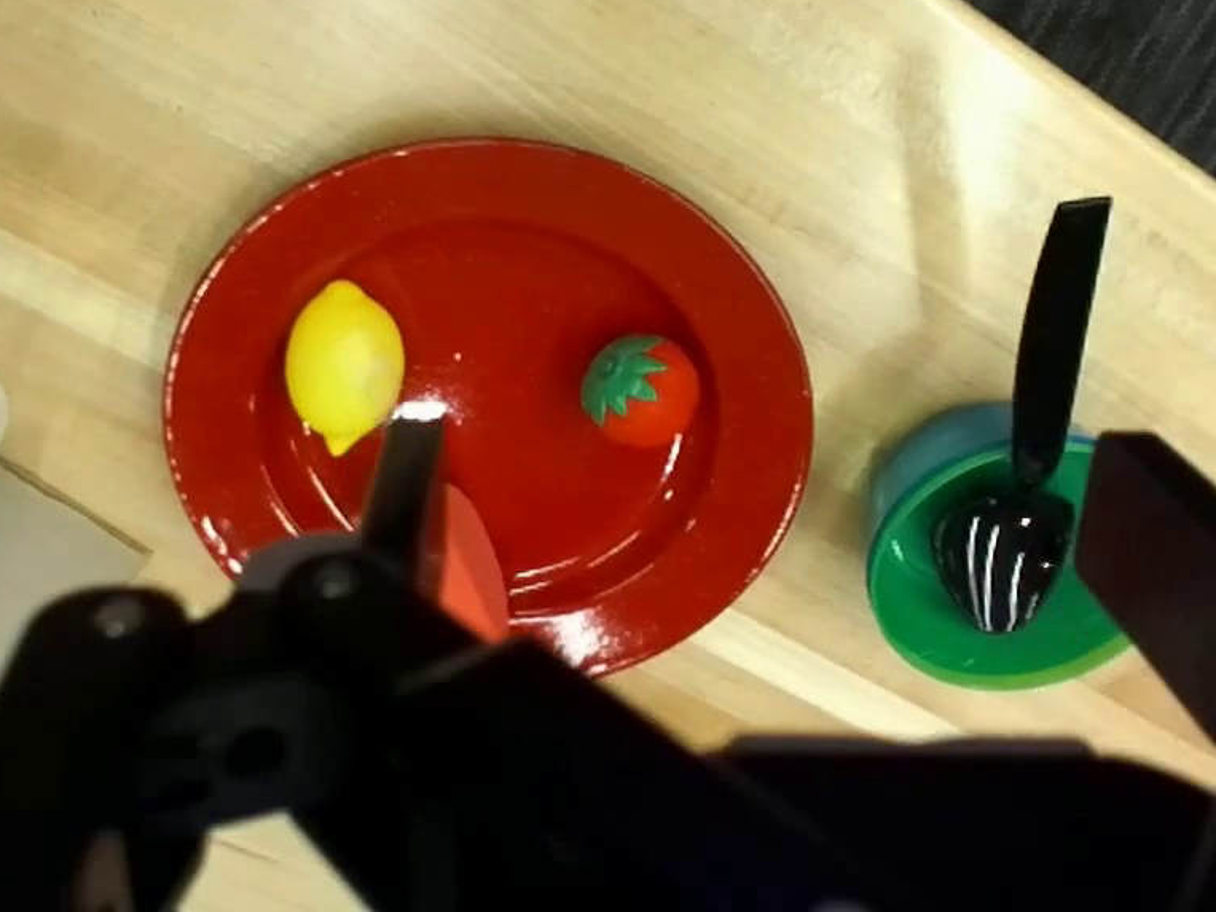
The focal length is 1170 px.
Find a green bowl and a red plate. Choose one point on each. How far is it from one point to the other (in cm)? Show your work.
Green bowl: at (952, 657), depth ≈ 49.7 cm
Red plate: at (521, 275), depth ≈ 45.3 cm
Offset across the image ≈ 24.2 cm
Depth offset = 49.7 − 45.3 = 4.4 cm
Distance = √(offset across the image² + depth offset²) = √(24.2² + 4.4²) = 24.6 cm
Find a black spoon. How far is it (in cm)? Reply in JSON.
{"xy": [1004, 554], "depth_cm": 47.0}
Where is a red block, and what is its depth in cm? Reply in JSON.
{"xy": [472, 570], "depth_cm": 47.0}
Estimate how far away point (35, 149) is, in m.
0.43
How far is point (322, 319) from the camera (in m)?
0.44
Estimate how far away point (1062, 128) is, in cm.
42.9
